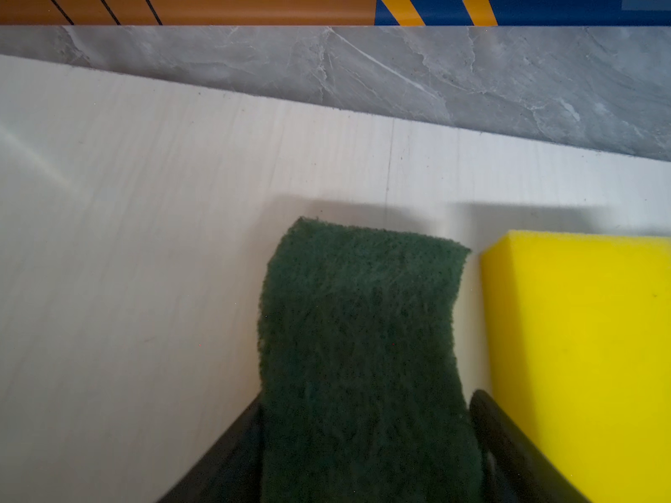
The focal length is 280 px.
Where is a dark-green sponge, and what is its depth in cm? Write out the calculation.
Position in the image: (370, 435)
Edge pixels: (260, 363), (455, 359)
Apparent span = sqrt((455 - 260)**2 + (363 - 359)**2) = 195 px
Physical span ~ 6.2 cm
Depth = focal length * physical span / apparent span = 280 * 6.2 / 195 = 8.9 cm
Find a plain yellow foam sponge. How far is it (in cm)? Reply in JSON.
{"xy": [607, 383], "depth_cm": 9.3}
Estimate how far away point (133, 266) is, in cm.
11.4
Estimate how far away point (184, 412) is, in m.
0.10
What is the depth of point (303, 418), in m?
0.08
